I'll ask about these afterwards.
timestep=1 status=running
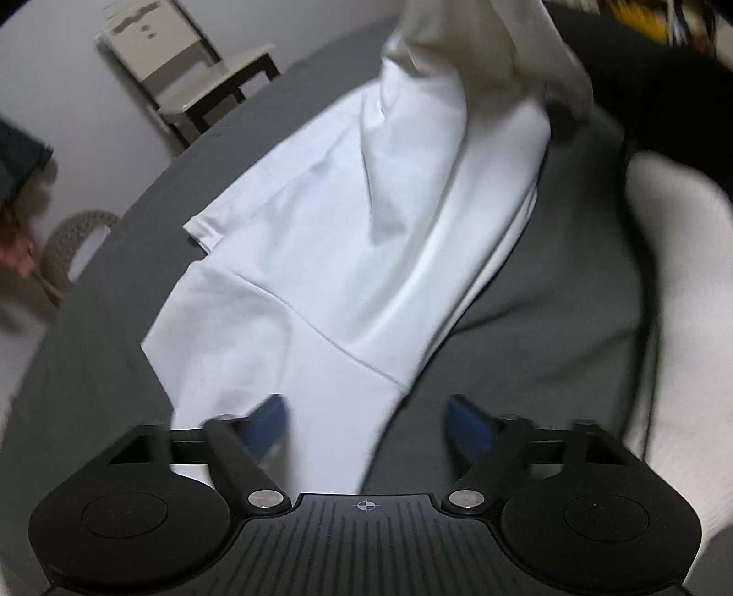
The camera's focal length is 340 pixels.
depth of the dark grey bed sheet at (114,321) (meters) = 0.304
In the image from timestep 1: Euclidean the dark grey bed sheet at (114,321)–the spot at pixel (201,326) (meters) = 0.180
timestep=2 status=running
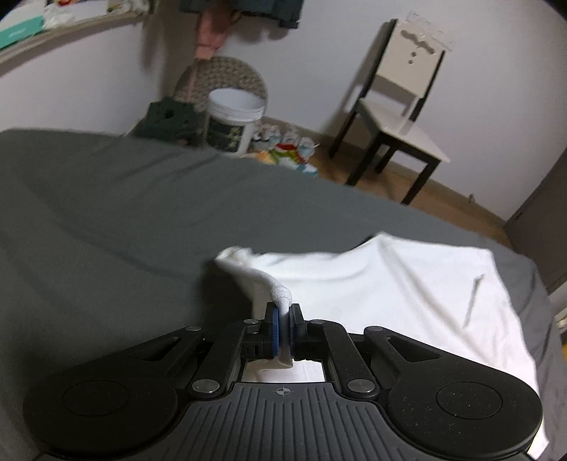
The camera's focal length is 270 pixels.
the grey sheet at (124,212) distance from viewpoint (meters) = 0.217
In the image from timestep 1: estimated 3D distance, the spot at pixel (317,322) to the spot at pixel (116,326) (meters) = 0.257
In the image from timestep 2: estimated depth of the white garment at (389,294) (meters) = 0.260
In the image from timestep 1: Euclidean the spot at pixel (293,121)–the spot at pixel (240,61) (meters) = 0.950
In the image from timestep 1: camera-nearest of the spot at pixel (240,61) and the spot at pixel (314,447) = spot at pixel (314,447)
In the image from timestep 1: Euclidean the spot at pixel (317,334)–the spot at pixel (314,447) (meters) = 0.061
